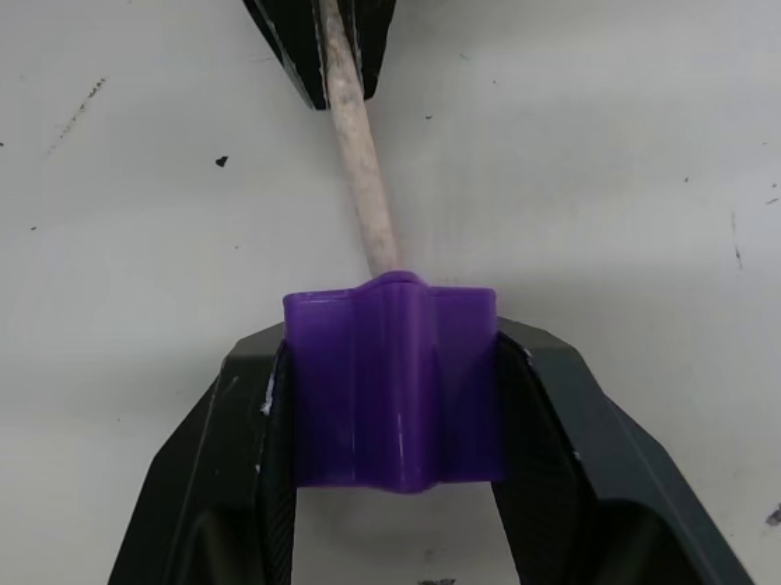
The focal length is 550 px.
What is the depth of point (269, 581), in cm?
6.3
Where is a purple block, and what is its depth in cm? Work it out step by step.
Location: (393, 354)
Edges: (388, 273), (398, 491)
Apparent span = √((398 − 388)² + (491 − 273)²) = 218 px
Physical span ≈ 3.0 cm
Distance from the camera = focal length × physical span ÷ apparent span = 550 × 3.0 ÷ 218 = 7.6 cm
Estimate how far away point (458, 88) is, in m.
0.110
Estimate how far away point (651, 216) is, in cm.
10.3
